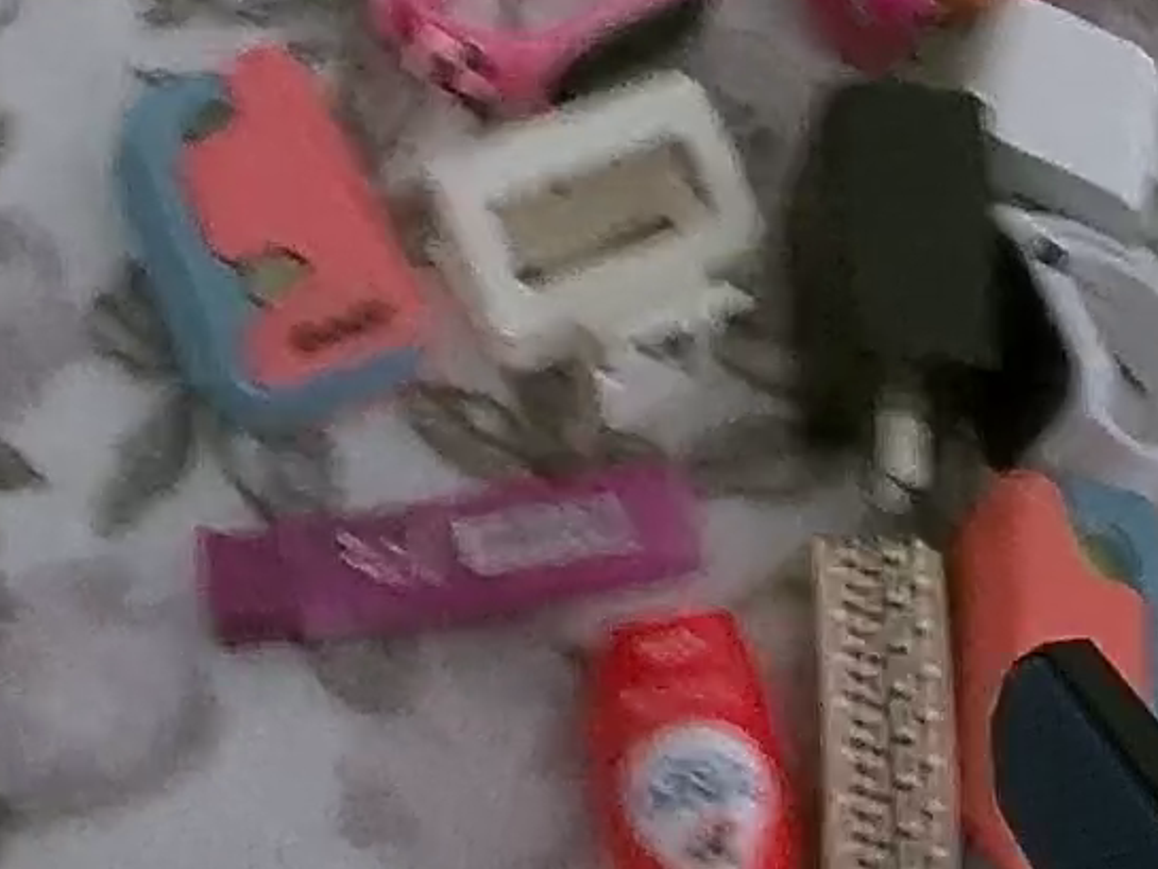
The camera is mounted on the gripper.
If pixels are streamed from the bottom row upward, does the purple tube at (453, 561) arrive after the gold patterned bar at (889, 785)?
A) no
B) yes
Answer:
B) yes
If a scanner read the photo column by column starting from the left, which would it reach first: the black charger at (910, 264) or the purple tube at (453, 561)?
A) the black charger
B) the purple tube
Answer:
B) the purple tube
Pushed sideways the short way to the frame's border, which border does the black charger at (910, 264) hit, right or left?
A) left
B) right
Answer:
B) right
Sorting the gold patterned bar at (889, 785) and the red tube at (697, 806) by pixel x in ascending order, which comes first, the gold patterned bar at (889, 785) or the red tube at (697, 806)?
A) the red tube
B) the gold patterned bar
Answer:
A) the red tube
To swap the places of the purple tube at (453, 561) and the gold patterned bar at (889, 785), which way in the image must the gold patterned bar at (889, 785) move, left or right?
A) left
B) right
Answer:
A) left
